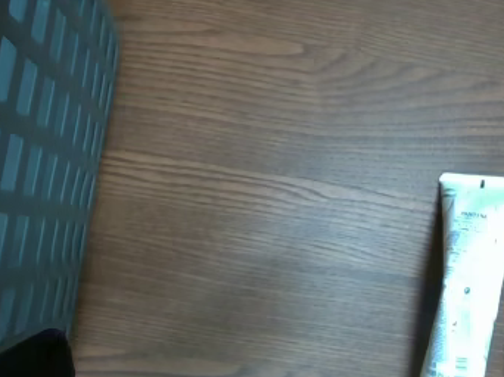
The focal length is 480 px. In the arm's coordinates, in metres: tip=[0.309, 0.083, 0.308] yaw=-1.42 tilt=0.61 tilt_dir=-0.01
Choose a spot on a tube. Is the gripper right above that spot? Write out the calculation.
Tube: at (482, 199)
Spot straight below the gripper: (273, 280)
Gap right in the picture ≈ 0.171 m
Gap up in the picture ≈ 0.069 m
Picture right, in the arm's axes = (cos(yaw), sin(yaw)) = (cos(-1.42), sin(-1.42)) = (0.150, -0.989)
Picture up, in the arm's axes = (-sin(yaw), cos(yaw)) = (0.989, 0.150)
Move = gap right · picture right + gap up · picture up = 0.171 · (0.150, -0.989) + 0.069 · (0.989, 0.150) = (0.094, -0.159) m
New position = tip + move = (0.309, 0.083) + (0.094, -0.159) = (0.403, -0.076) m
Distance to move = √(0.094² + (-0.159)²) = 0.185 m
Lined up (within 0.02 m)? 0.185 ≥ 0.02, so no
